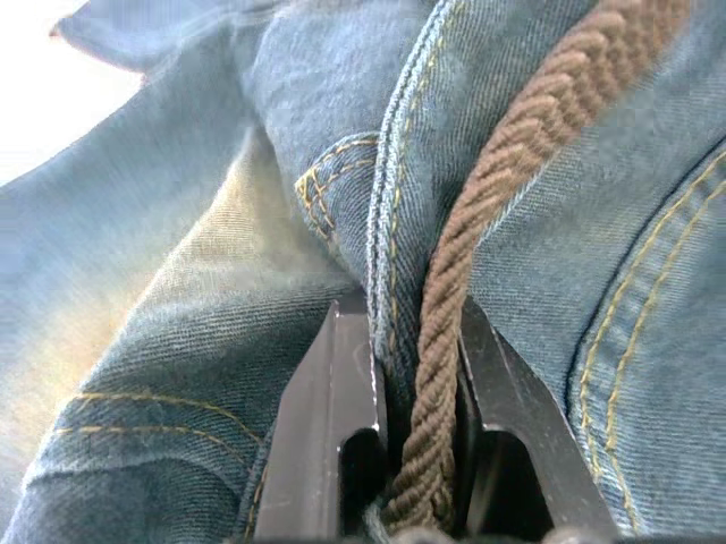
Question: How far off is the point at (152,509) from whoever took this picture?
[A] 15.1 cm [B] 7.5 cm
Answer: [B]

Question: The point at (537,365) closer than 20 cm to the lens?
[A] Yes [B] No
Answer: [A]

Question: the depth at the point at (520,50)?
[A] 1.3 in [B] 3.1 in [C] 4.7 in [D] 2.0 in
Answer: [B]

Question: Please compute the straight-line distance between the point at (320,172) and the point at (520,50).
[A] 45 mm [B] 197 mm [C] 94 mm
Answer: [A]

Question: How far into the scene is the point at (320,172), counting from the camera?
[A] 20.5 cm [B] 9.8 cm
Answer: [B]

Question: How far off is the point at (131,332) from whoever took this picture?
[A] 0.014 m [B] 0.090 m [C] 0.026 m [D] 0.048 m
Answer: [B]

